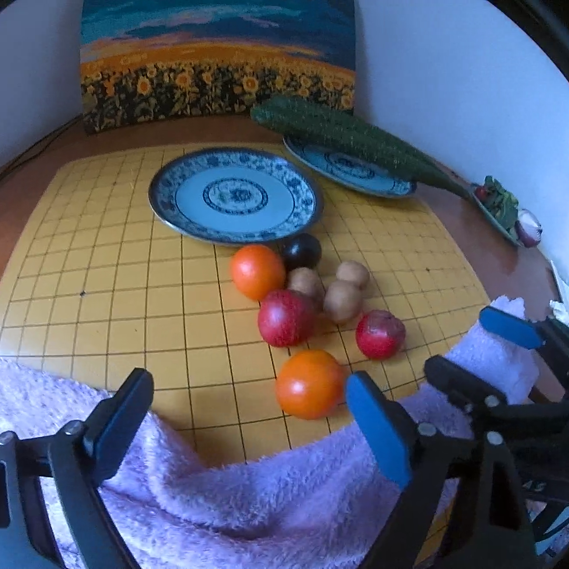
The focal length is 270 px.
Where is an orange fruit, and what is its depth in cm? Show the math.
Location: (258, 271)
Edge pixels: (234, 283), (280, 257)
Size in the image = sqrt((280 - 234)^2 + (283 - 257)^2) = 53 px
Real size ≈ 3.1 cm
Depth = focal length * real size / size in the image = 270 * 3.1 / 53 = 15.8 cm
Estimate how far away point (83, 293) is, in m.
0.156
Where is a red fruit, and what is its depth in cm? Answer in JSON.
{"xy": [379, 331], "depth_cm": 13.4}
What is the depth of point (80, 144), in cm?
29.0
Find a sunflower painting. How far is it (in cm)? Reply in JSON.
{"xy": [187, 79], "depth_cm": 30.6}
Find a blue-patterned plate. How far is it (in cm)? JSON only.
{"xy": [228, 196], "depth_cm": 21.8}
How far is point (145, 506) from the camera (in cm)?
8.5
